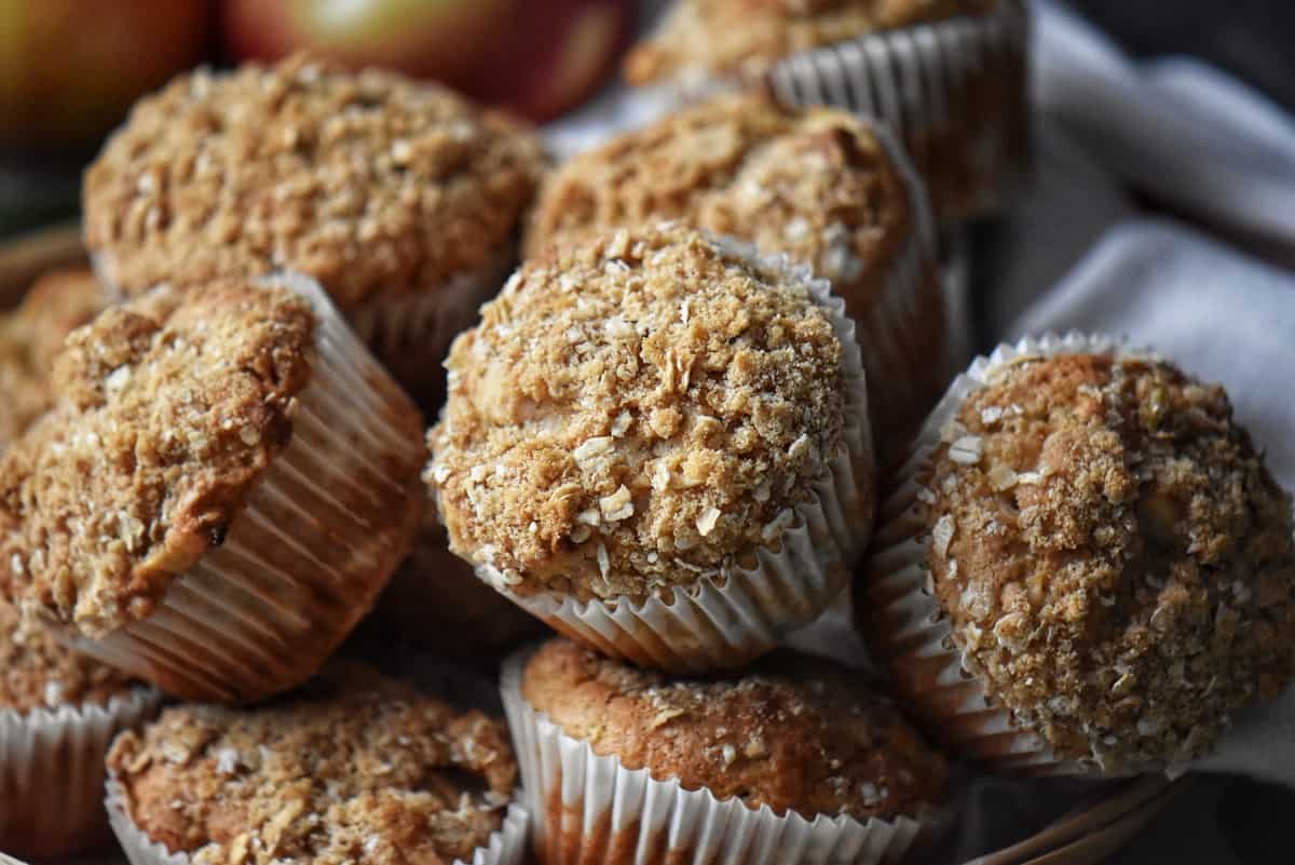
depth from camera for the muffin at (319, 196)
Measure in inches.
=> 12.7 in
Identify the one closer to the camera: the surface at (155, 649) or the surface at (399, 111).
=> the surface at (155, 649)
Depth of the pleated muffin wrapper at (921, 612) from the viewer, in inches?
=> 11.0 in
